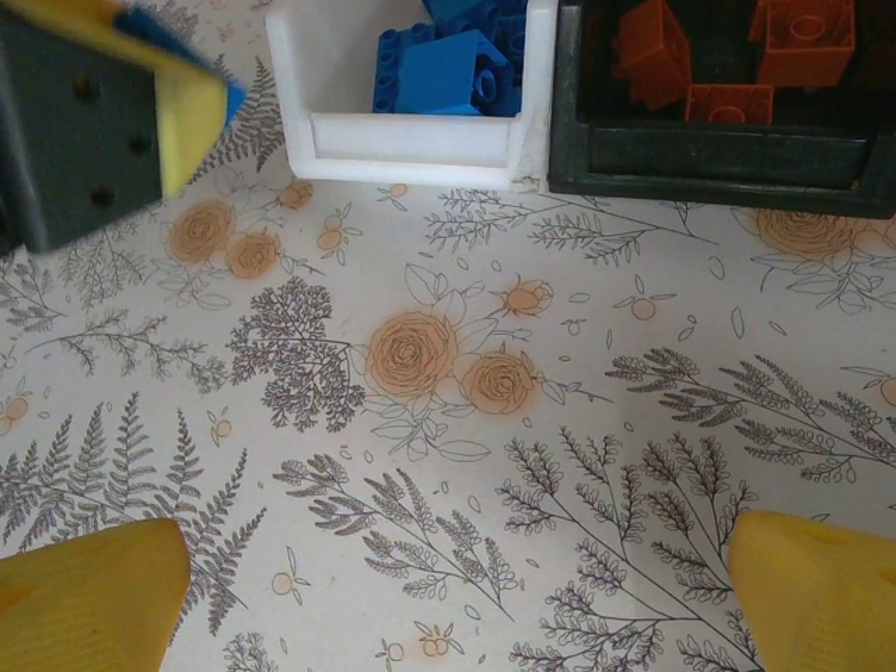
1. I'm the arm. In my wrist camera, how far is the black container at 700,154 above or below where I'm pointing? A rough figure will do.
The black container at 700,154 is 0.05m up.
2. The black container at 700,154, left of the hand or right of it?
Hmm, right.
3. The black container at 700,154: still ahead of the fingertips after they advance 0.3m in the direction they face?
no
